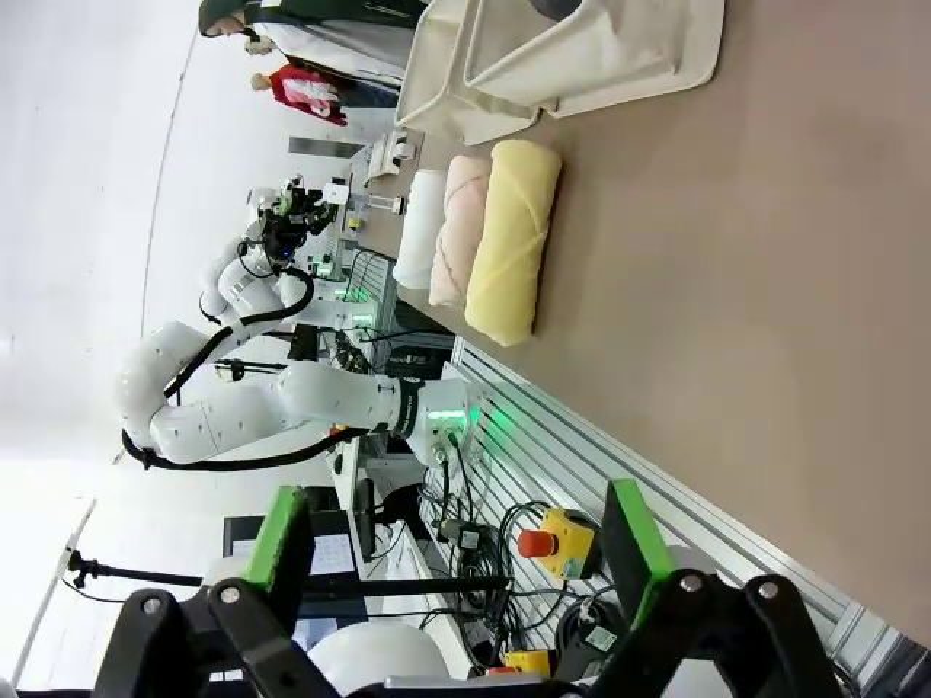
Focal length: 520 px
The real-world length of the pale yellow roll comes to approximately 22.5 centimetres.
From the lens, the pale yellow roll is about 53.9 centimetres away.
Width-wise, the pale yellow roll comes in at 6.9 centimetres.
